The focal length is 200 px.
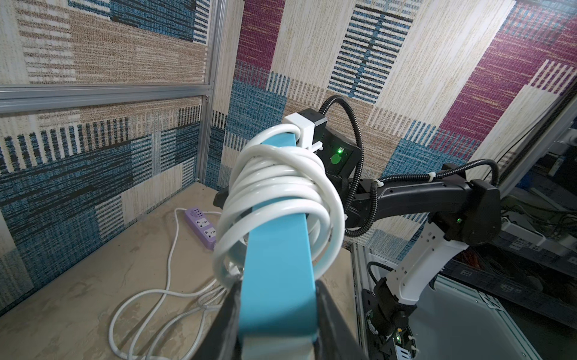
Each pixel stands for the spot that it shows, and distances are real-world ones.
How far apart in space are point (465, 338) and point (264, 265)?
906mm

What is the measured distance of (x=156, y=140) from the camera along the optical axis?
63.2 cm

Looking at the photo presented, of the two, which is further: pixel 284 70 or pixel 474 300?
pixel 474 300

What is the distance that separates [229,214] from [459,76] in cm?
76.9

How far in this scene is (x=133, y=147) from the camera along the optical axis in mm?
560

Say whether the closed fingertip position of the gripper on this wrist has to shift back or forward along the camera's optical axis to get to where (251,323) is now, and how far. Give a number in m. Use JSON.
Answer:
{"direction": "back", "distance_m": 0.021}

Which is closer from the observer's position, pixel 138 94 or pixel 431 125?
pixel 138 94

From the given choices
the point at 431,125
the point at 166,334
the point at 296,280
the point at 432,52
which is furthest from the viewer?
the point at 431,125

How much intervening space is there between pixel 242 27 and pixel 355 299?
885 millimetres

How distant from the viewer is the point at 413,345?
0.55 metres

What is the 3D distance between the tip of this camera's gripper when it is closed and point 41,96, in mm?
463

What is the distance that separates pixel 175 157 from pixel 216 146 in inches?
6.61

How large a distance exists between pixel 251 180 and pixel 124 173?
60.1 cm

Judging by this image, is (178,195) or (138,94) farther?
(178,195)

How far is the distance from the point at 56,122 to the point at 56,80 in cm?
7.1

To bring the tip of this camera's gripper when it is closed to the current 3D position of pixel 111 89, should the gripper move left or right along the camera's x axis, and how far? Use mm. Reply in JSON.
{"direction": "left", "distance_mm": 345}

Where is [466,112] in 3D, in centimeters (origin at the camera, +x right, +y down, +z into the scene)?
(56.2, -17.5, 60.5)

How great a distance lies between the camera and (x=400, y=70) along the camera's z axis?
1.970ft

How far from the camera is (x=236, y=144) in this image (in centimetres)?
82.6

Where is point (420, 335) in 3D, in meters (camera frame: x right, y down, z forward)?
(0.414, 0.441, 0.591)

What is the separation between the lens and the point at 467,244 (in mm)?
373

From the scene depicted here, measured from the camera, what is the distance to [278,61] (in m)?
0.67

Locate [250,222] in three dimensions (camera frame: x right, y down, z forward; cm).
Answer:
(-1.5, 2.3, 10.4)

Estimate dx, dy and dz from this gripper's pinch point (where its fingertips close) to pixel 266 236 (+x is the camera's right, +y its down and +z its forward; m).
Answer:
(-0.007, -0.022, 0.006)

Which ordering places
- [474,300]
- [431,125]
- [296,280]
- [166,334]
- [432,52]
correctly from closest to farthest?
[296,280], [166,334], [432,52], [431,125], [474,300]

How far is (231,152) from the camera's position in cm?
84.7

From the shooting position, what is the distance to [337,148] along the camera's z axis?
0.30m
